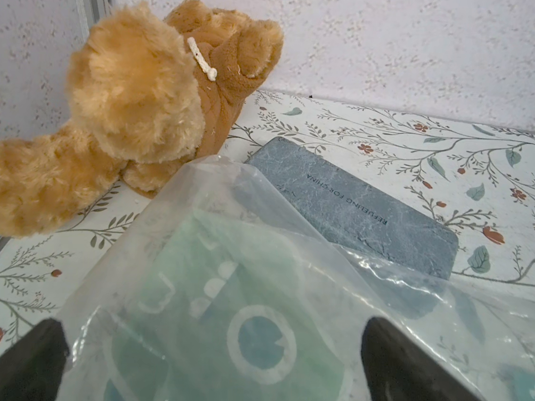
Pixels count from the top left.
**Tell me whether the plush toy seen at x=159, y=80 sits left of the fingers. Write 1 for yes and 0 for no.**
1

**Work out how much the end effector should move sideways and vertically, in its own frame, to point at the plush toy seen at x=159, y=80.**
left 27 mm and up 52 mm

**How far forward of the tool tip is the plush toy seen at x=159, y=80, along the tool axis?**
77 mm

